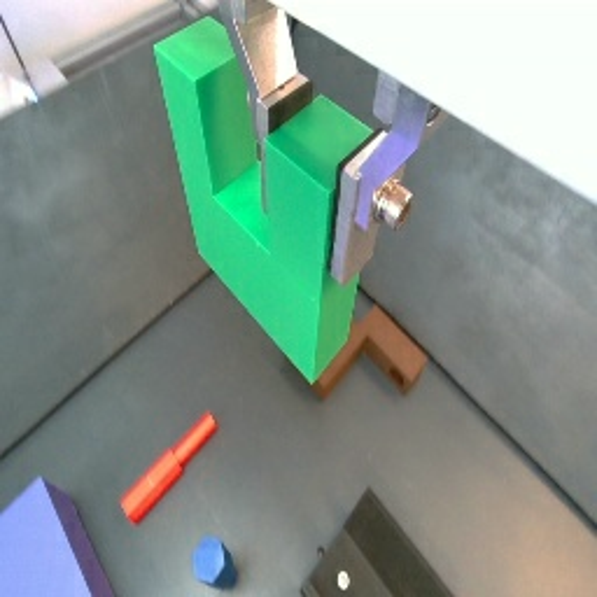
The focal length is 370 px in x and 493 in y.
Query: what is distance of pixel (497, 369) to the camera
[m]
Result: Around 0.362 m.
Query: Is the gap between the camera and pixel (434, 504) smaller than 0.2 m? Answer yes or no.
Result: No.
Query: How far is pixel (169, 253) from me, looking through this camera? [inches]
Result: 17.4 in or so.
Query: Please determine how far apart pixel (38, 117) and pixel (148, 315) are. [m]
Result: About 0.184 m apart.
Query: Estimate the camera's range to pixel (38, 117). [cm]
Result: It's roughly 34.4 cm from the lens.
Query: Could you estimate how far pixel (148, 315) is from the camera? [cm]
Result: Close to 43.5 cm.
